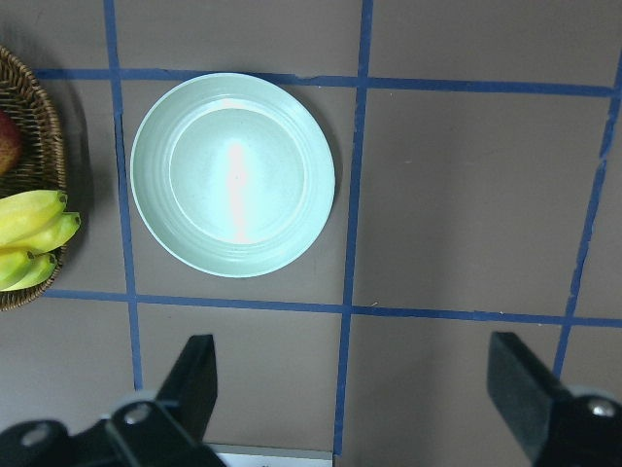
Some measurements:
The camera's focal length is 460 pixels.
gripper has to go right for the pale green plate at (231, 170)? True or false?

false

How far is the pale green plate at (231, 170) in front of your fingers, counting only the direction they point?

around 12.0 in

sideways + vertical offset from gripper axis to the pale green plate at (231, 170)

4.1 in to the left, then 1.5 in up

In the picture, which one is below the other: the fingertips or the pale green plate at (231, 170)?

the fingertips

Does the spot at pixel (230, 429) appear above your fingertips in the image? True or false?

false

